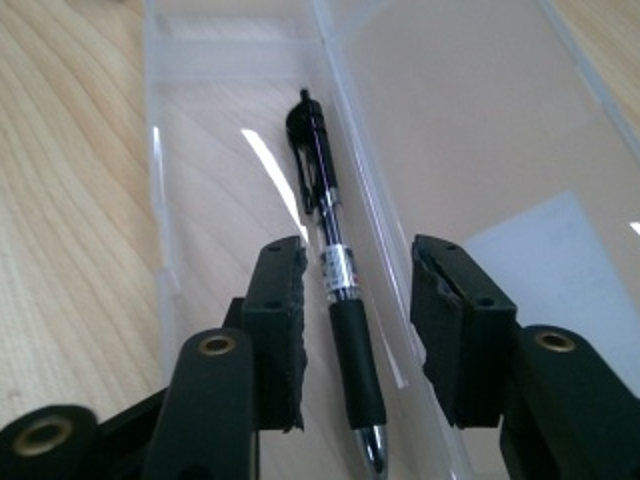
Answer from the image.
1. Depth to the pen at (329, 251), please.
~14.4 cm
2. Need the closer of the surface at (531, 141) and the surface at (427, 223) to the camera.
The surface at (427, 223)
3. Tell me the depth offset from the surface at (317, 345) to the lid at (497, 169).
~5.7 cm
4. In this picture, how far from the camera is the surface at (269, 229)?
~15.9 cm
